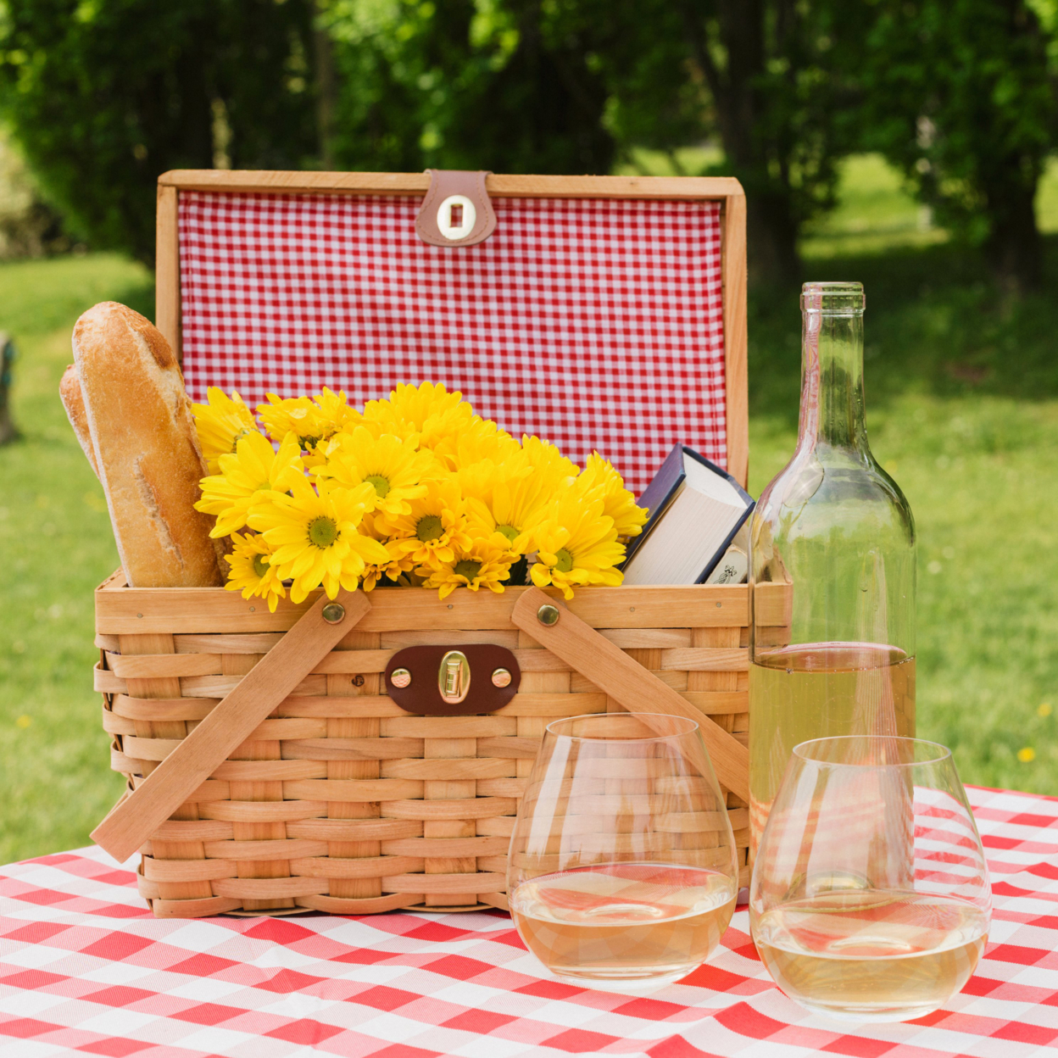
Measure the width of the picnic basket at (315, 683) from the image. (in mm) Use a full sentence.

The picnic basket at (315, 683) is roughly 349 millimeters across.

Measure the width of the stemless wine glass at (870, 879) from the image. (in mm) Use a full sentence.

The stemless wine glass at (870, 879) is roughly 98 millimeters across.

Measure the width of the clear glass wine bottle at (830, 566) from the image. (in mm) Use a full sentence.

The clear glass wine bottle at (830, 566) is roughly 79 millimeters across.

how long is the basket lid at (469, 314) actually, not in the image
(in mm) Use a full sentence.

At full length, the basket lid at (469, 314) measures close to 383 millimeters.

Is the basket lid at (469, 314) or is the loaf of bread at (144, 448) the farther one from the camera? Use a full sentence.

Measured from the camera, the farther of the basket lid at (469, 314) and the loaf of bread at (144, 448) is the basket lid.

Which is nearer to the camera, would you say: the stemless wine glass at (870, 879) or the picnic basket at (315, 683)? Use a full sentence.

From the camera's viewpoint, the closer of the stemless wine glass at (870, 879) and the picnic basket at (315, 683) is the stemless wine glass.

Okay, and how long is the clear glass wine bottle at (830, 566)? (in mm) Use a full sentence.

From one end to the other, the clear glass wine bottle at (830, 566) is roughly 283 millimeters.

